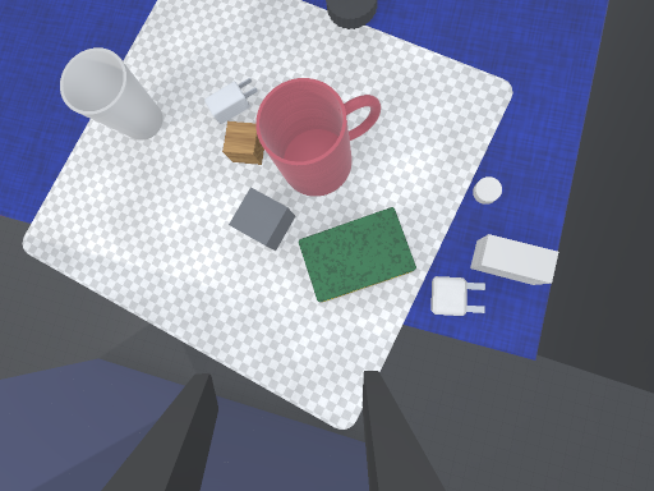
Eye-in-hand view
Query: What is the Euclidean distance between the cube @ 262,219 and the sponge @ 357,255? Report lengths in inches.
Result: Approx. 3.8 inches.
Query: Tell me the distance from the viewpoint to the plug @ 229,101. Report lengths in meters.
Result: Approx. 0.426 meters.
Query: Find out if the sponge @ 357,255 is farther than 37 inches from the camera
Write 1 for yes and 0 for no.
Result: 0
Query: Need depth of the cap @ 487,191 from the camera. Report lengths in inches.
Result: Approx. 15.8 inches.
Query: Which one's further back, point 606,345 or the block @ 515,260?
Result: Point 606,345.
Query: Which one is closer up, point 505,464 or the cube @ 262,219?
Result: The cube @ 262,219.
